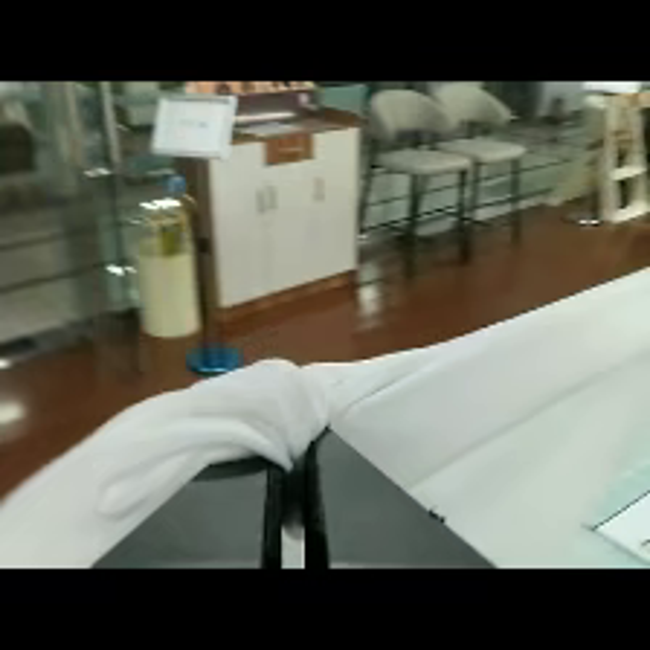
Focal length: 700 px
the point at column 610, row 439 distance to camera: 131 cm.
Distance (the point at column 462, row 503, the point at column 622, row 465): 32 cm.
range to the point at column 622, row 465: 124 cm.
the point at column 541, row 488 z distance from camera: 118 cm.
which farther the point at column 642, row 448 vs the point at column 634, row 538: The point at column 642, row 448.
